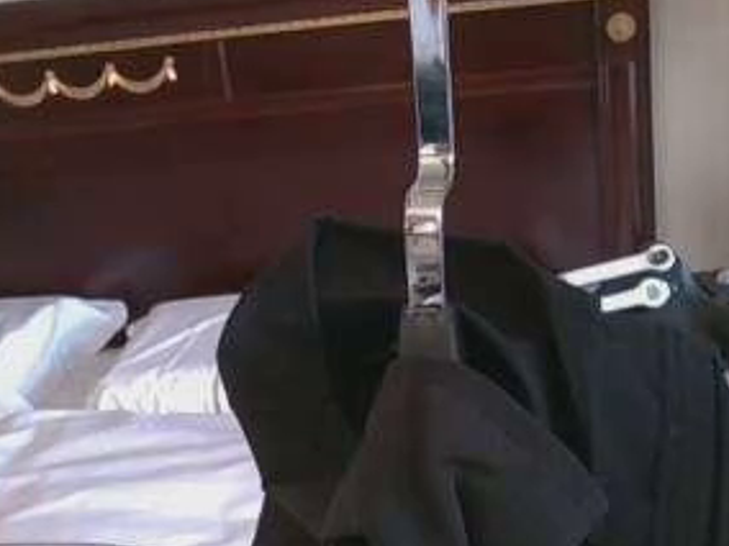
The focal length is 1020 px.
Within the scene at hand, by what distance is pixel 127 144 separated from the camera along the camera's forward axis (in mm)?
1804

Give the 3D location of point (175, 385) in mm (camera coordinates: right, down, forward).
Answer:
(-260, 158, 1403)

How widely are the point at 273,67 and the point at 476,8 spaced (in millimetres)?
351

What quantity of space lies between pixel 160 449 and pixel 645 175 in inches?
37.10

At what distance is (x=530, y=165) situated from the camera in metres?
1.698

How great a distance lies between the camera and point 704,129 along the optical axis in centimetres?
168.0

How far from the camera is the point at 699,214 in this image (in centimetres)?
171.6

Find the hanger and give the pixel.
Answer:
(432, 78)

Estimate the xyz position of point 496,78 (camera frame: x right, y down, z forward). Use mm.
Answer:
(217, -317, 1661)

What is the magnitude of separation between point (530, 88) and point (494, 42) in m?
0.095

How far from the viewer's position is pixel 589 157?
1677 mm

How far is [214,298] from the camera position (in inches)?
68.31

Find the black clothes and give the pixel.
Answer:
[512,413]

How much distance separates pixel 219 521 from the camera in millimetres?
1002

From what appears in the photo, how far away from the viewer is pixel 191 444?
117.3 centimetres

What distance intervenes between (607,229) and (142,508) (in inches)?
38.74
